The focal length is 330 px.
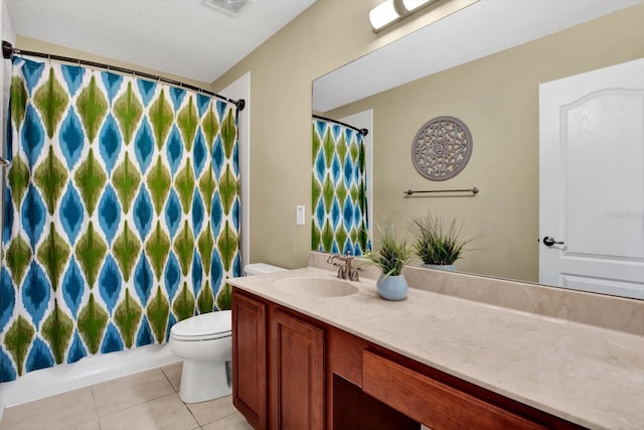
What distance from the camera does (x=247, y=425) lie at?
1743mm

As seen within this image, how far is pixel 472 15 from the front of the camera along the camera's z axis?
130 centimetres

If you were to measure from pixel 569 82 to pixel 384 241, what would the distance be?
2.76ft

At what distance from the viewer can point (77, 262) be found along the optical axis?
2029mm

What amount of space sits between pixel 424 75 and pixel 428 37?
0.16m

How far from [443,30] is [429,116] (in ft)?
1.16

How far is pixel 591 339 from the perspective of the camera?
0.90 meters

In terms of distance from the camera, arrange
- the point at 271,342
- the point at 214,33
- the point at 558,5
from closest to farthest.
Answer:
the point at 558,5 → the point at 271,342 → the point at 214,33

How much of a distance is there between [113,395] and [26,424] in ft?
1.29

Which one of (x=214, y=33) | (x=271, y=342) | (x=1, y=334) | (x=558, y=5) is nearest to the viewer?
(x=558, y=5)

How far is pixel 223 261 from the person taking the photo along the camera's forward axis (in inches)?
103

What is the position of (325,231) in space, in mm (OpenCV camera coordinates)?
(22, 99, 2008)

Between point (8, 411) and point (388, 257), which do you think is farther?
point (8, 411)

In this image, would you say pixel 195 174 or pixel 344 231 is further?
pixel 195 174

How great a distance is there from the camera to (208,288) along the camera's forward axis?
100 inches

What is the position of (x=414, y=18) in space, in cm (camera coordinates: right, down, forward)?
(42, -89, 149)

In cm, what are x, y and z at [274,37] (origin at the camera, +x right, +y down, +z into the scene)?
(-34, -127, 234)

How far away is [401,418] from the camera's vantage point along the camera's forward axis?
1359 mm

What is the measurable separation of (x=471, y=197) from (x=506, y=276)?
322 millimetres

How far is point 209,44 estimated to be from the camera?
2.48m

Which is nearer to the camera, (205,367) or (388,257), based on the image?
(388,257)

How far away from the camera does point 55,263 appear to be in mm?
1972

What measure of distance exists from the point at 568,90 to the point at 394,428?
4.56ft
